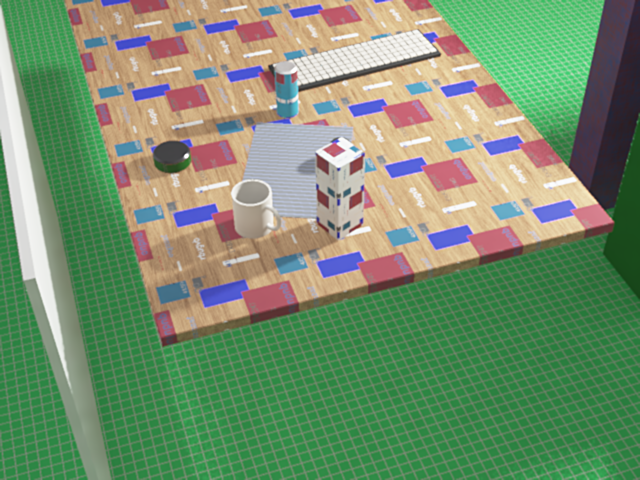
Along the optical axis, the spot at x=305, y=75 lies beyond the mug at x=254, y=215 by 0.45 m.
The box at x=340, y=188 has a depth from the camera of 1.89 m.
The can at x=172, y=156 has a depth from the camera of 2.14 m.
The spot at x=455, y=182 sits 2.12 m from the camera.
The spot at x=210, y=128 has a depth from the camera of 2.28 m.
